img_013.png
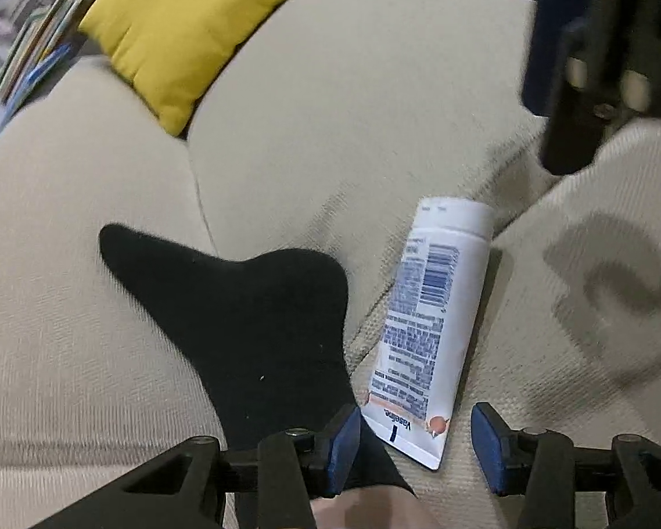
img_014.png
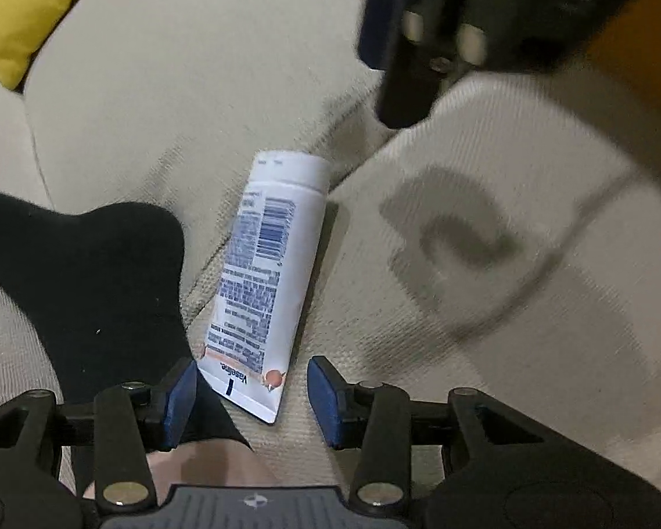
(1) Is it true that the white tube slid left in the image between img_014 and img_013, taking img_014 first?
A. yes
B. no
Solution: B
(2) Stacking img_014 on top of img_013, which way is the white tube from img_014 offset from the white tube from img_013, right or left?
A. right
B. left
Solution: B
